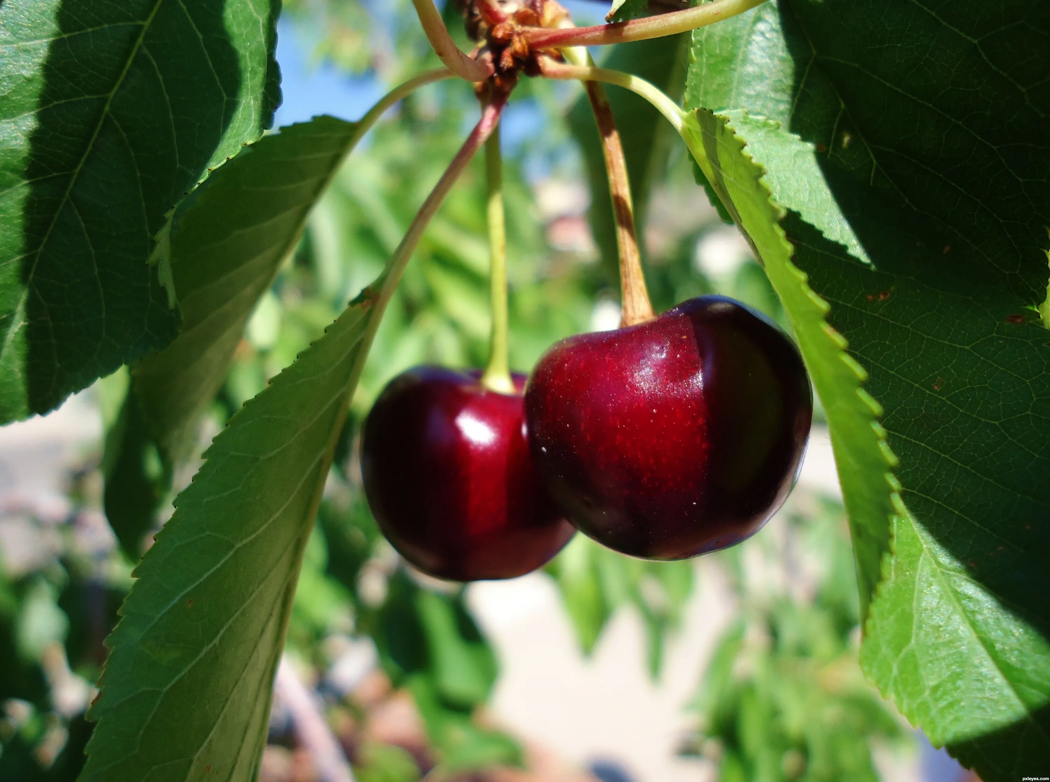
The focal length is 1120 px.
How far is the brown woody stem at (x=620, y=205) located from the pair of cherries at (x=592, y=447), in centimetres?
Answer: I get 2.7 cm.
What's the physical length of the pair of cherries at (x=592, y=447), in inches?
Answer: Approximately 1.6 in.
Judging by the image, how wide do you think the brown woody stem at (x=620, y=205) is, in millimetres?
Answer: 2 mm or so.
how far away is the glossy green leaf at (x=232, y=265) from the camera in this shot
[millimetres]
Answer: Its depth is about 120 mm.
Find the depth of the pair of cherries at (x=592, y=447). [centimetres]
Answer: About 10.1 cm.
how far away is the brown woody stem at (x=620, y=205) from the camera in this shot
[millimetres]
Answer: Somewhere near 113 mm.
